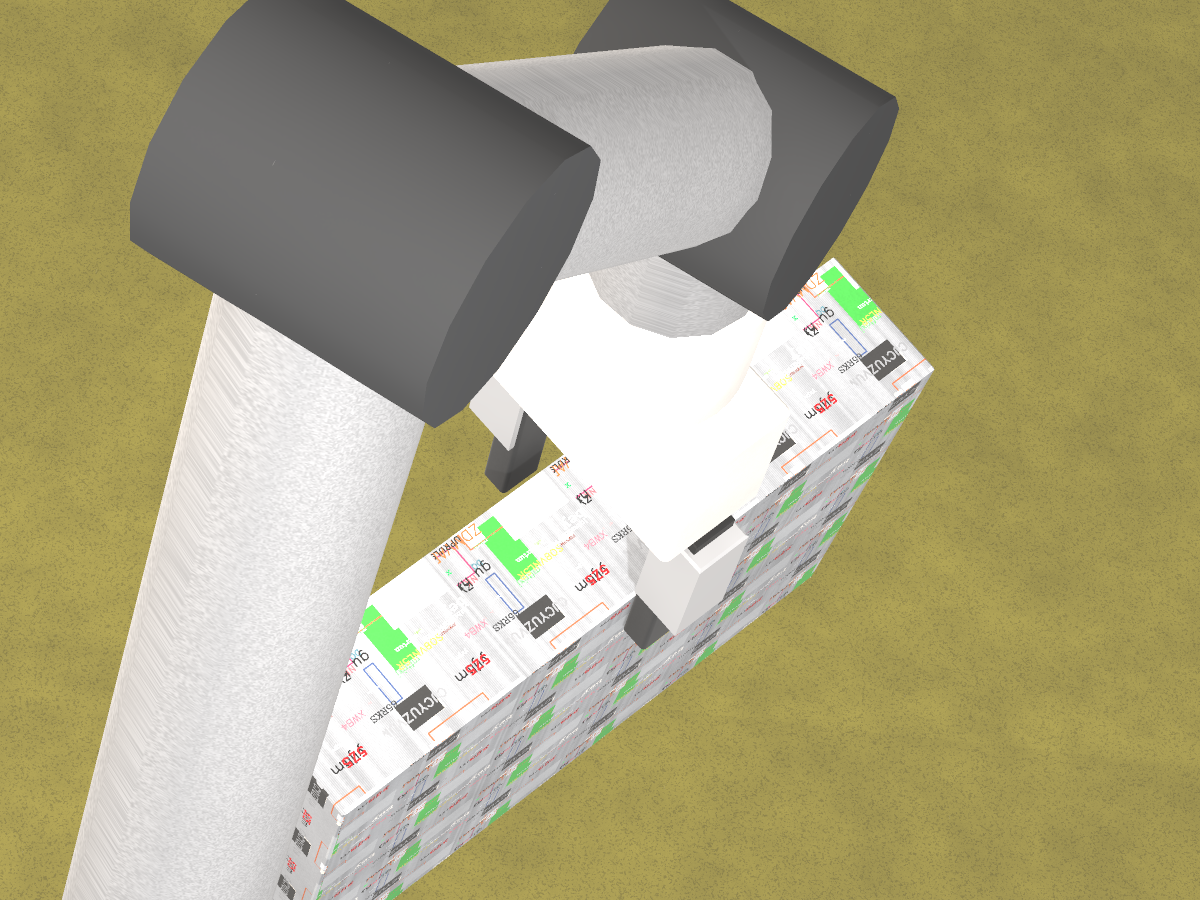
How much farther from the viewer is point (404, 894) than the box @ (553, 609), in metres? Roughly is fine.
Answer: 1.4 meters
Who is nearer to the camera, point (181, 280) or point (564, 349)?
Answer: Point (564, 349)
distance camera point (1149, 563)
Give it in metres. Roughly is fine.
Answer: 3.1 meters
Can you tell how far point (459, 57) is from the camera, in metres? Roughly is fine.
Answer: 3.3 meters
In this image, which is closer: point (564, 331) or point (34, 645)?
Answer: Point (564, 331)
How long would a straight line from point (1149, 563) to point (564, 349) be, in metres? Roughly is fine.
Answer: 1.9 meters
